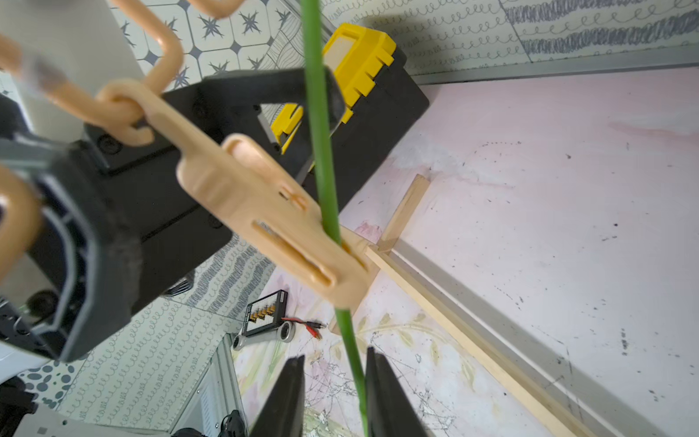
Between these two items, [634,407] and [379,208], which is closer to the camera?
[634,407]

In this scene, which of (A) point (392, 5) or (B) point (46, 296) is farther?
(A) point (392, 5)

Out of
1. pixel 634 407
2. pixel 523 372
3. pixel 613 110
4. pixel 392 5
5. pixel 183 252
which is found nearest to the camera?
pixel 183 252

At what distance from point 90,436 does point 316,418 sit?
0.954ft

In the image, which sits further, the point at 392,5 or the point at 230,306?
the point at 230,306

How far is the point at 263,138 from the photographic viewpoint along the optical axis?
5.37 inches

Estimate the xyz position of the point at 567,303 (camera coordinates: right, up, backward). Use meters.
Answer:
(0.205, -0.074, -0.300)

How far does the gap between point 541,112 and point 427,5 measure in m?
0.229

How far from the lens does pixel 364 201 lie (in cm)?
58.3

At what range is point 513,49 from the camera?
0.449 metres

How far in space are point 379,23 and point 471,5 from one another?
0.197m

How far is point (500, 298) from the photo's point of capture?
34.4 centimetres

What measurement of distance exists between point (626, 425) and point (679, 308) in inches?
3.67

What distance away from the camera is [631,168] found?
0.305m

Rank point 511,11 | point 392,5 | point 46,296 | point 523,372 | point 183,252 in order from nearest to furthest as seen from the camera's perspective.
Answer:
point 46,296
point 183,252
point 523,372
point 511,11
point 392,5

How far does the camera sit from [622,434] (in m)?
0.247

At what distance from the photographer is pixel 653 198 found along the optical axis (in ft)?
0.939

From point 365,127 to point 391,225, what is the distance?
16.8 cm

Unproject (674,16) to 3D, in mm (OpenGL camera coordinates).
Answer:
(322, 188, -306)

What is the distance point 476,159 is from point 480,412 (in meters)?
0.290

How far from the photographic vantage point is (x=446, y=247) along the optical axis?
0.417 meters

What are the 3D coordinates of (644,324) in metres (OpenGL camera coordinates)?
(0.237, -0.079, -0.261)

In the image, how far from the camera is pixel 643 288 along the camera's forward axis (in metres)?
0.269
